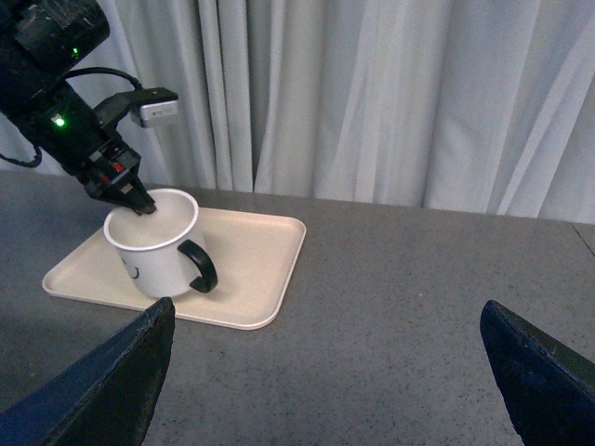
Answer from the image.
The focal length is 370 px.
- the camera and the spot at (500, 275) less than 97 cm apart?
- Yes
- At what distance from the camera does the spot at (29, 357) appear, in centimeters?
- 37.6 cm
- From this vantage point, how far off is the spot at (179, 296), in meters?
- 0.447 m
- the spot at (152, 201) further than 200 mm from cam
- Yes
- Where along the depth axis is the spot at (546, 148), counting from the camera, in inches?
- 20.3 in
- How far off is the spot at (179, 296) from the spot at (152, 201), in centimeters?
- 11.9 cm
